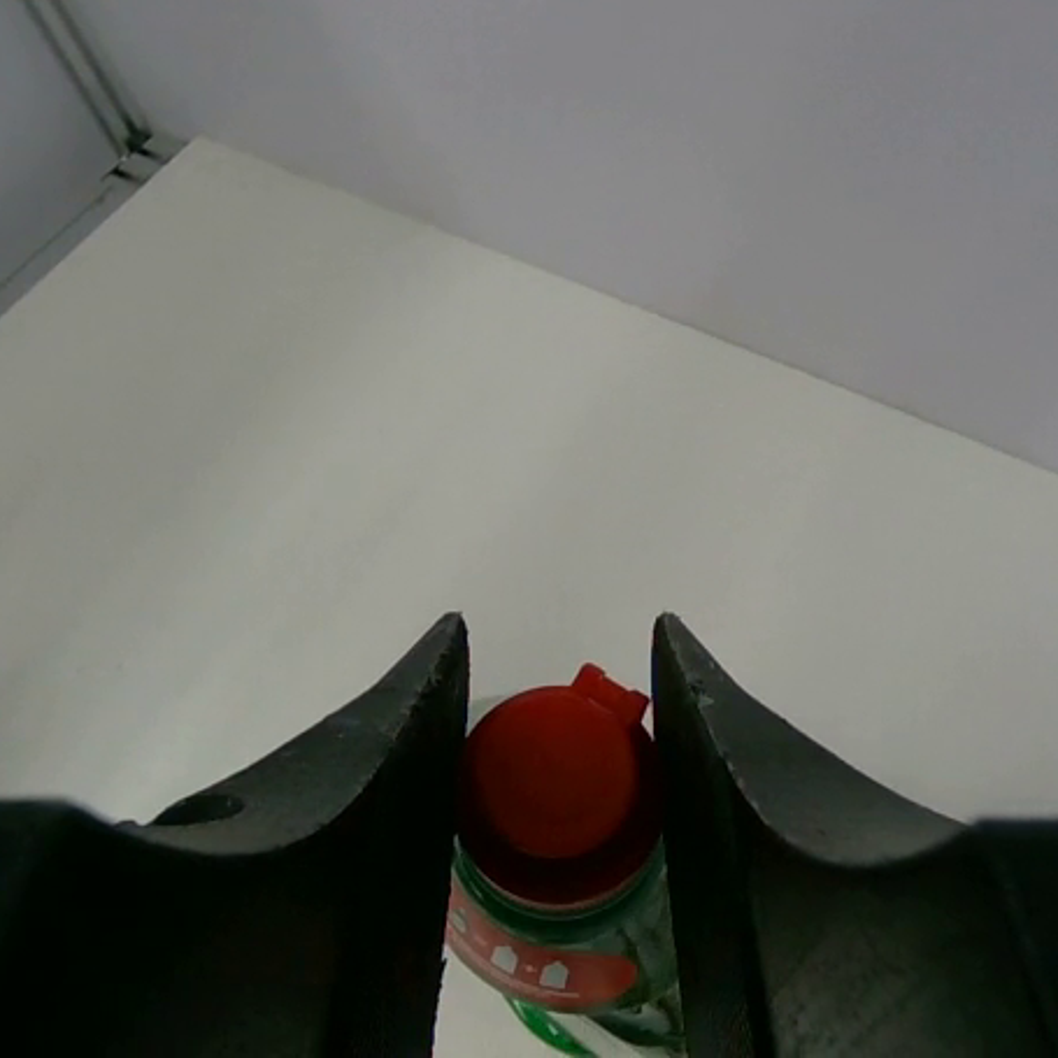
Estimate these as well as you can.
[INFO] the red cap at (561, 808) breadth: 0.025 m.
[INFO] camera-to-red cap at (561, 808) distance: 0.114 m.
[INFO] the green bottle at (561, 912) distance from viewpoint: 0.120 m.
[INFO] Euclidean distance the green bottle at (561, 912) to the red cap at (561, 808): 0.017 m.
